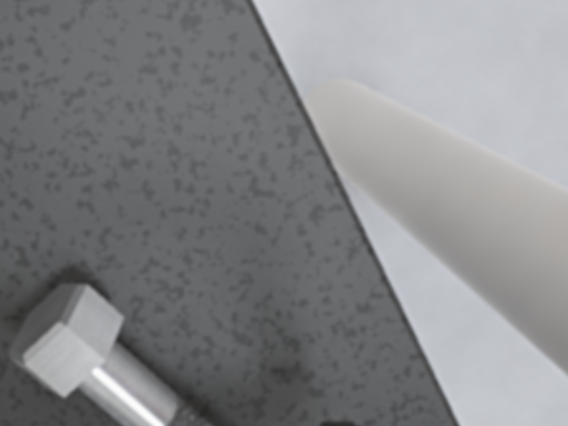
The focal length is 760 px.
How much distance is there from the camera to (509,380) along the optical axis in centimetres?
111.3

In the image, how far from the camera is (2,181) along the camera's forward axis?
18.3cm

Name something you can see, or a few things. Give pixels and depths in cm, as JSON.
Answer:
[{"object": "bolt", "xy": [114, 378], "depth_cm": 18.7}]

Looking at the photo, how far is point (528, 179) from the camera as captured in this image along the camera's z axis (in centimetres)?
55.4

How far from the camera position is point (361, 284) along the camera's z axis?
21.8cm

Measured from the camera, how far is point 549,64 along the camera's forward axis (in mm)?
970
